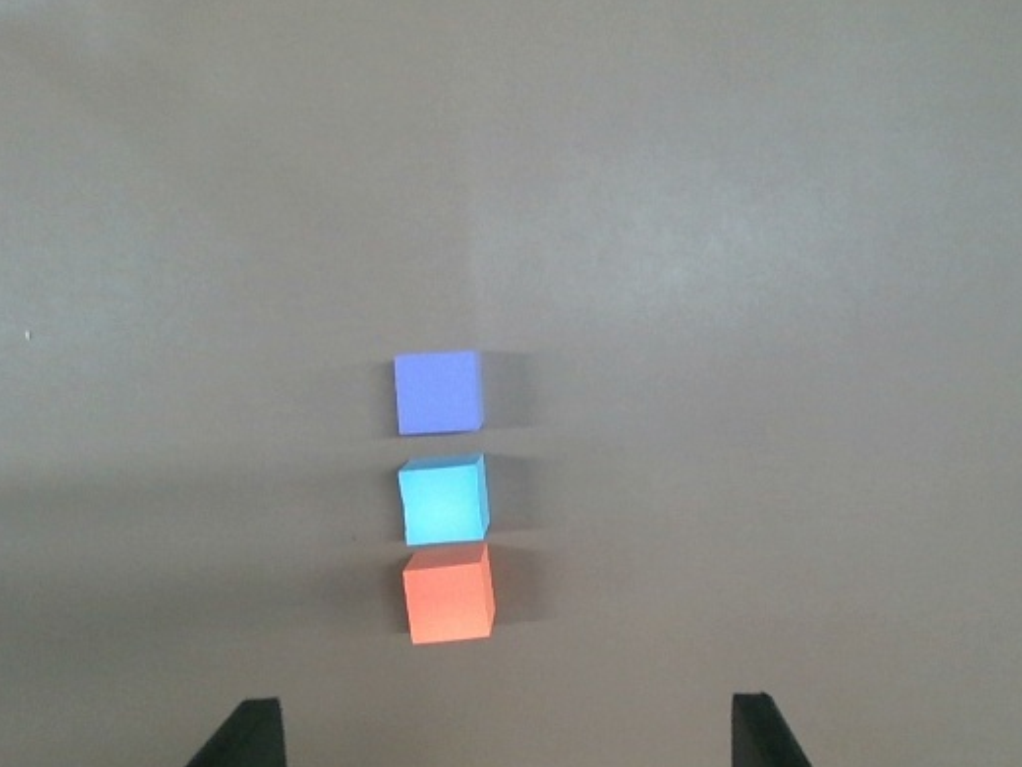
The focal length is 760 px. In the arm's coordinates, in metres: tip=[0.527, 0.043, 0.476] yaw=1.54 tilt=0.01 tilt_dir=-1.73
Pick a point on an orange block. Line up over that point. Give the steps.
Orange block: pixel (447, 577)
Going straight down, the gripper lands at: (547, 437)
Error right in the image ≈ -0.080 m
Error up in the image ≈ -0.103 m
Image right, in the arm's axes = (cos(yaw), sin(yaw)) = (cos(1.54), sin(1.54)) = (0.031, 1.000)
Image up, in the arm's axes = (-sin(yaw), cos(yaw)) = (-1.000, 0.031)
Move = error right × image right + error up × image up = -0.080 × (0.031, 1.000) + (-0.103) × (-1.000, 0.031) = (0.101, -0.083) m
New position = tip + move = (0.527, 0.043) + (0.101, -0.083) = (0.628, -0.040) m
Distance to move = √(0.101² + (-0.083)²) = 0.131 m
Already lined up (within 0.02 m)? 0.131 ≥ 0.02, so no
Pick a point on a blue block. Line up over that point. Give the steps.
Blue block: pixel (443, 488)
Going straight down, the gripper lands at: (547, 437)
Error right in the image ≈ -0.080 m
Error up in the image ≈ -0.031 m
Image right, in the arm's axes = (cos(yaw), sin(yaw)) = (cos(1.54), sin(1.54)) = (0.031, 1.000)
Image up, in the arm's axes = (-sin(yaw), cos(yaw)) = (-1.000, 0.031)
Move = error right × image right + error up × image up = -0.080 × (0.031, 1.000) + (-0.031) × (-1.000, 0.031) = (0.029, -0.081) m
New position = tip + move = (0.527, 0.043) + (0.029, -0.081) = (0.556, -0.038) m
Distance to move = √(0.029² + (-0.081)²) = 0.086 m
Already lined up (within 0.02 m)? 0.086 ≥ 0.02, so no
